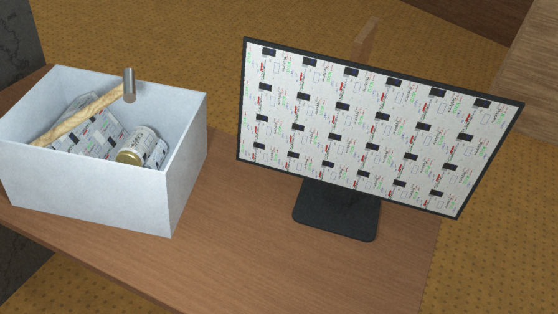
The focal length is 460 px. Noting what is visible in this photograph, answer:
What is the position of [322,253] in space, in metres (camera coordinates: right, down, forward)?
(0.107, 0.233, 1.104)

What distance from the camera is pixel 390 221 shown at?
1.201 m

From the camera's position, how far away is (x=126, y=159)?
1085 millimetres

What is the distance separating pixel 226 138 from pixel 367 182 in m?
0.466

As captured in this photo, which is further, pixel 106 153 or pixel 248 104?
pixel 106 153

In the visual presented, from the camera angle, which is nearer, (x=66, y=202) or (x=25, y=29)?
(x=66, y=202)

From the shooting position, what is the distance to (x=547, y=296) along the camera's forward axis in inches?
83.96

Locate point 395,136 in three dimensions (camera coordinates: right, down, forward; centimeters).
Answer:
(25.7, -4.6, 100.6)

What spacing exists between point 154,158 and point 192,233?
229 millimetres

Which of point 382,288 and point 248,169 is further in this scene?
point 248,169

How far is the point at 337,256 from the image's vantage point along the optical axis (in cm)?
110.1

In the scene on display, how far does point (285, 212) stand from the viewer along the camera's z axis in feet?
3.891

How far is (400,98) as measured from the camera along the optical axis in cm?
94.2

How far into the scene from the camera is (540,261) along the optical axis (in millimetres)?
2282

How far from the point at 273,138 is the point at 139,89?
14.90 inches

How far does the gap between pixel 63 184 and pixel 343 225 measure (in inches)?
26.43

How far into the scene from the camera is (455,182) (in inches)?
41.07
